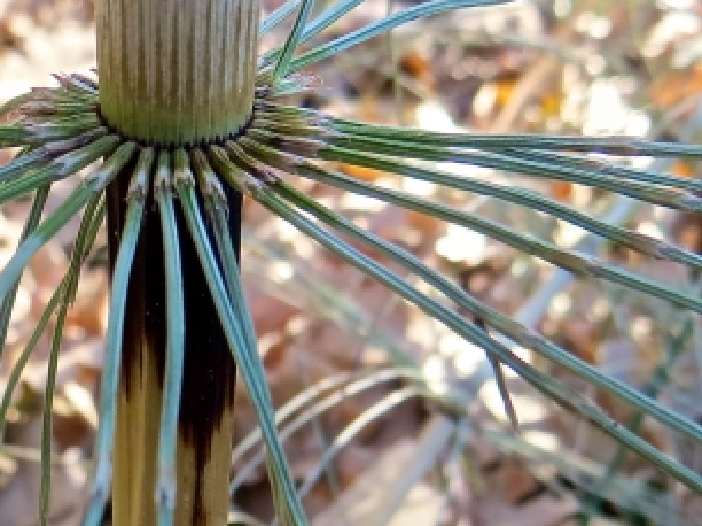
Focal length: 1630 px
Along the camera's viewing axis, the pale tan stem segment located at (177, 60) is 125 mm out.
